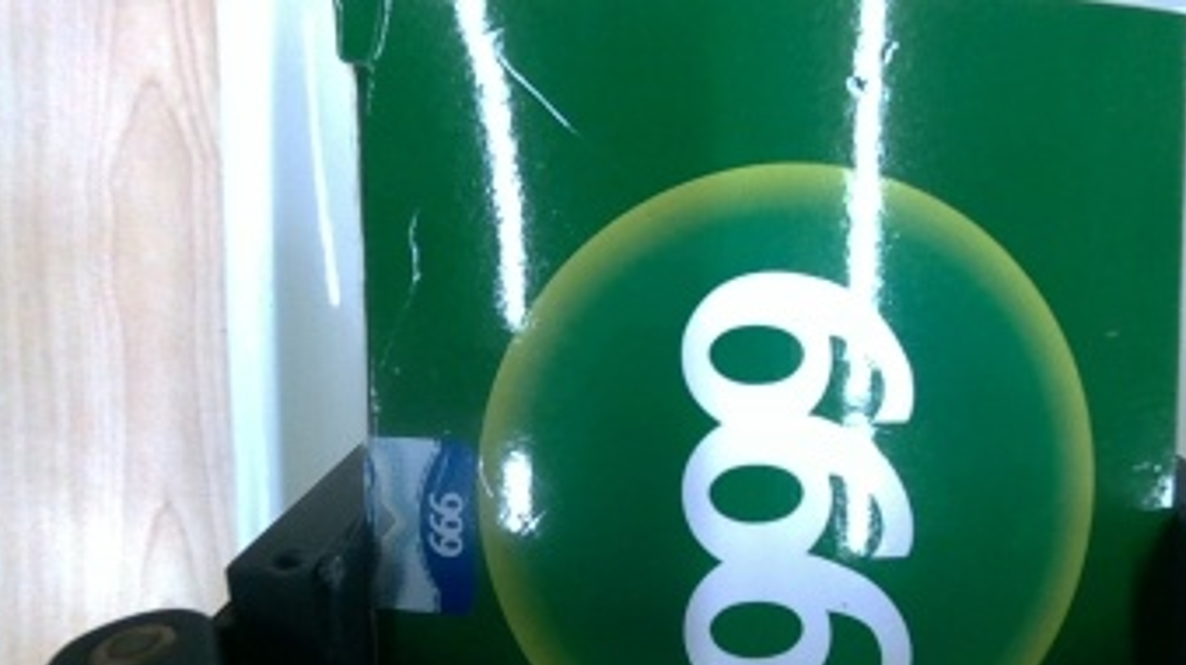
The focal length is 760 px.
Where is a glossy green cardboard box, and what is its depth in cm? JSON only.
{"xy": [774, 232], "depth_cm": 6.9}
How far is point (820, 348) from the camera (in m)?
0.070
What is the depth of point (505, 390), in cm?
7.0
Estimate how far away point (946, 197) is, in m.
0.069
